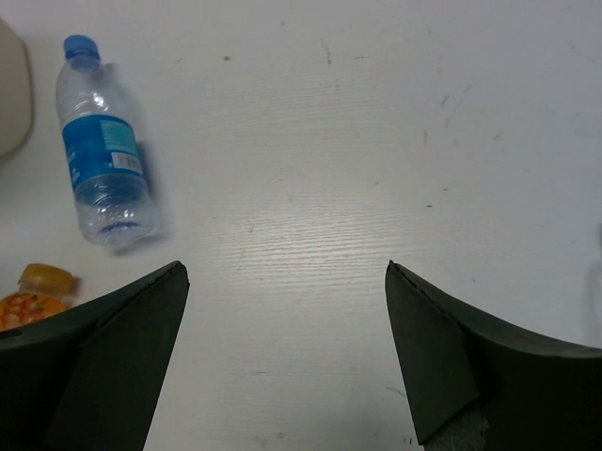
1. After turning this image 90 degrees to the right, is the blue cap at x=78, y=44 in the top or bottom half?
top
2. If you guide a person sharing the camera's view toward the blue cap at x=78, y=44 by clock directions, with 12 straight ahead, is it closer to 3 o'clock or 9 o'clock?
9 o'clock
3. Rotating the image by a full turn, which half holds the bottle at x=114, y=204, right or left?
left
